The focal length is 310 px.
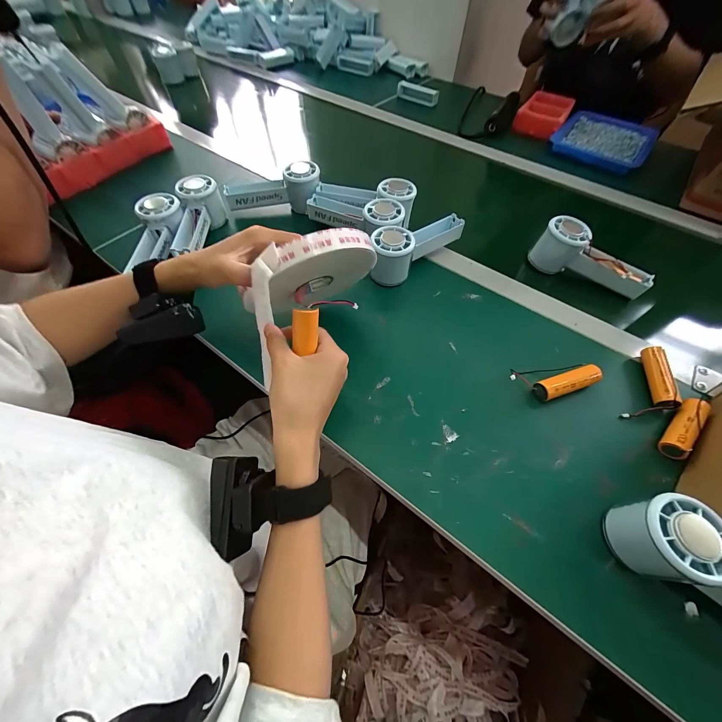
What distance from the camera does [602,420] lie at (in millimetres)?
332

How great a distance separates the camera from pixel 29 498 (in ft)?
0.54

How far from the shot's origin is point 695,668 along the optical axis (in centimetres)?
23.2

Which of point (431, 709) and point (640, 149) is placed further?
point (640, 149)

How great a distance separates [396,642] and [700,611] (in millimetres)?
537

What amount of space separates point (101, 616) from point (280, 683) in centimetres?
12.1

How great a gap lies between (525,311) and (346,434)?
28.2 cm

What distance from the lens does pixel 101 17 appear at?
1.06m

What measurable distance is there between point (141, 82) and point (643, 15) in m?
1.61

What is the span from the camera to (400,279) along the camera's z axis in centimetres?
41.3

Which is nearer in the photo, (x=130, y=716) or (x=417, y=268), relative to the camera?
(x=130, y=716)

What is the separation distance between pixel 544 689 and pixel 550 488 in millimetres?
535

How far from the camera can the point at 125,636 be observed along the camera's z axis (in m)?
0.14

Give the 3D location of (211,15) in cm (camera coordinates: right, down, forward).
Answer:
(-46.3, -106.6, 94.8)

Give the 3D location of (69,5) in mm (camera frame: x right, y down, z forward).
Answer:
(-1015, -1236, 1068)

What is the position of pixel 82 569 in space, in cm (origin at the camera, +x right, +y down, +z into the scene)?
(-13.8, 10.3, 15.2)

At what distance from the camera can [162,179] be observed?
1.838 feet

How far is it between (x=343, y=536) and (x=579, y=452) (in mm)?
318

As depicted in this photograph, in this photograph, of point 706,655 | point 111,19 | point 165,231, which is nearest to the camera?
point 706,655

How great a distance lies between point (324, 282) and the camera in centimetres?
34.7

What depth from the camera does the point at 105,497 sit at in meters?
0.19

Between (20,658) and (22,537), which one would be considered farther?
(22,537)

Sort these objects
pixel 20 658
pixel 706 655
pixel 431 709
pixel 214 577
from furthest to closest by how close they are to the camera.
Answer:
pixel 431 709, pixel 706 655, pixel 214 577, pixel 20 658
